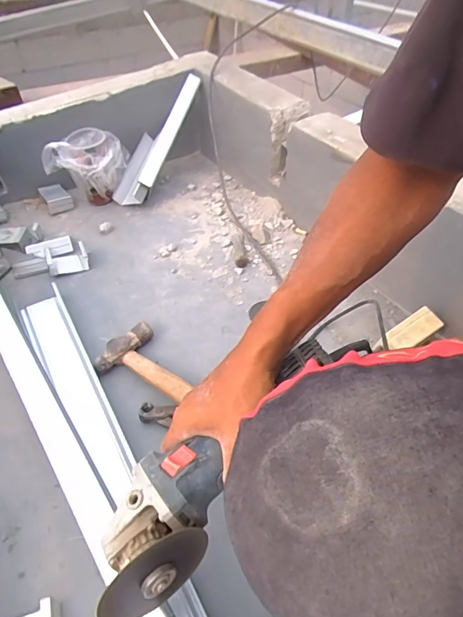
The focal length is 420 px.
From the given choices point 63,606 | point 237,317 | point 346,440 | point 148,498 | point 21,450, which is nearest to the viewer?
point 346,440

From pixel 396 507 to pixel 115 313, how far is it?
2.266 feet

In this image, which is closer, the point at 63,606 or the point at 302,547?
the point at 302,547

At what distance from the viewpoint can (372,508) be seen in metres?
0.138

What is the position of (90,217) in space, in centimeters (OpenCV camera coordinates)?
(-33.0, -21.4, 97.6)

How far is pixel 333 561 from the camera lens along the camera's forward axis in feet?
0.452

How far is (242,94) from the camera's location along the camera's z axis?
0.947 m

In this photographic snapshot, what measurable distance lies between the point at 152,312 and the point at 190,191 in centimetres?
42.2

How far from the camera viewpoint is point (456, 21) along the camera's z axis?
0.805 ft

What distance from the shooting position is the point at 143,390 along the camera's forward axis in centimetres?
63.6

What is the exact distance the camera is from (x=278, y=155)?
36.29 inches

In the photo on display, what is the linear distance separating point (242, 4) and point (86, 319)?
4.552 ft

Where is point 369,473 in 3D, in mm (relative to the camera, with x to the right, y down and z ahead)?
(48, 57, 144)

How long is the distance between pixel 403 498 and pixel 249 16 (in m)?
1.838

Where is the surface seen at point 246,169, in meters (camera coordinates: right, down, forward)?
(0.037, -0.339, 1.018)

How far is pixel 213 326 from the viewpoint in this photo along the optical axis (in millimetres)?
743

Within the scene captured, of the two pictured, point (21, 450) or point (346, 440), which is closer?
point (346, 440)

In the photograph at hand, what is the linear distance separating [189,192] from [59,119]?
1.104 feet

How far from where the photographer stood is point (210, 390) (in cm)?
37.3

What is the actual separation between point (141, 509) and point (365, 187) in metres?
0.334

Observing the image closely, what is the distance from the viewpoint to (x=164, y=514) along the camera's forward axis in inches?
13.40

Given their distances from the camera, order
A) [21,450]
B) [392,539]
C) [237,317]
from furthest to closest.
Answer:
1. [237,317]
2. [21,450]
3. [392,539]
